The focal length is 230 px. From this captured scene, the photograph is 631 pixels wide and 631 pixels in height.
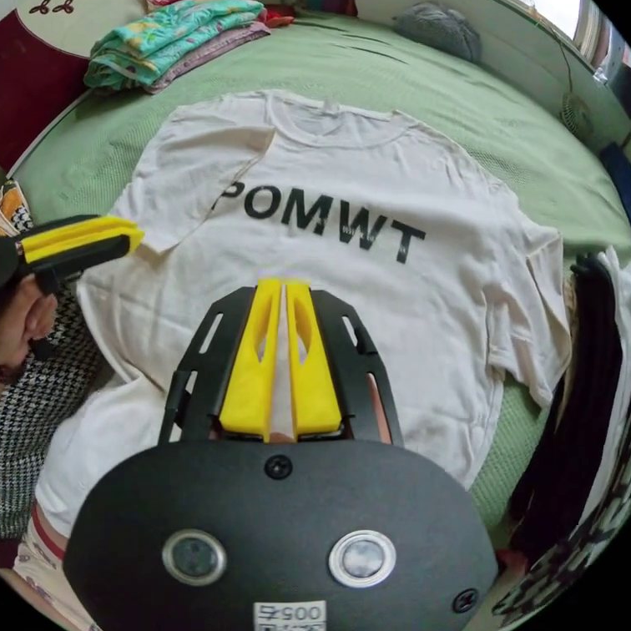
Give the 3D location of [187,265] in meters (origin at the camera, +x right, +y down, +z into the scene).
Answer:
(-0.127, -0.048, 0.206)

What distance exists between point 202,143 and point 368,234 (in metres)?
0.241

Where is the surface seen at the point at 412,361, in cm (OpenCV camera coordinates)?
(8.3, 4.0, 19.2)

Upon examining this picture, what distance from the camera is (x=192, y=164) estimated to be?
0.727 ft

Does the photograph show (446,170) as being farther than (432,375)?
Yes

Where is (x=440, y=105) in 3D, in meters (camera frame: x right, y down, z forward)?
(0.250, -0.374, 0.291)

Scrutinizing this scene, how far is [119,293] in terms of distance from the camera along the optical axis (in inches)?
8.00

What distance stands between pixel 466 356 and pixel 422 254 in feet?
0.346

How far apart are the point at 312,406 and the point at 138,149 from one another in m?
0.432

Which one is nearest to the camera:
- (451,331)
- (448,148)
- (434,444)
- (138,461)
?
(138,461)

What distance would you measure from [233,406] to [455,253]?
238mm

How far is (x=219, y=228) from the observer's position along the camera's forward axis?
0.213 meters

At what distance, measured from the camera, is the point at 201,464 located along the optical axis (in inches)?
1.78

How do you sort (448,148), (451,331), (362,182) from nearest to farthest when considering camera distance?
1. (451,331)
2. (362,182)
3. (448,148)

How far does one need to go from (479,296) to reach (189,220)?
12.22 inches

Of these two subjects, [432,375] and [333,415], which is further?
[432,375]

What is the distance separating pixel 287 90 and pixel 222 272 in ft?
1.091

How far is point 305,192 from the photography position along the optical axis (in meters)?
0.213

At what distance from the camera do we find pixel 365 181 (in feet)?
0.743

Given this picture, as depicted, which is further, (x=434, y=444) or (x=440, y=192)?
(x=440, y=192)

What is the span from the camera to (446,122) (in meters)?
0.273

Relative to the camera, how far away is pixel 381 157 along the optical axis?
24.0 centimetres

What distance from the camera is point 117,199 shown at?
22.7cm
